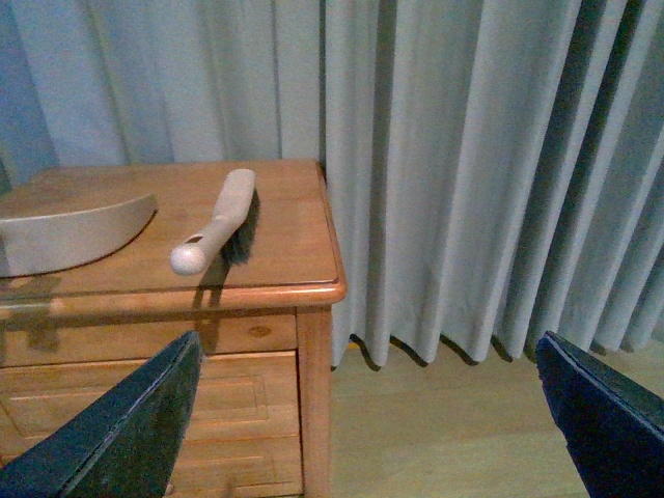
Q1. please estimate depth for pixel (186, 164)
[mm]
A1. ~761 mm

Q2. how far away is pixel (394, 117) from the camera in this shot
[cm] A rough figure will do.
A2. ~70 cm

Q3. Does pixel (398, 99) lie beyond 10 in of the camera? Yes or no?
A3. yes

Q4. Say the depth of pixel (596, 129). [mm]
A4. ~757 mm

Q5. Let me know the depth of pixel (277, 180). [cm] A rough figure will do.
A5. ~69 cm

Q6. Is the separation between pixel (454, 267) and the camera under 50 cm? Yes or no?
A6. no

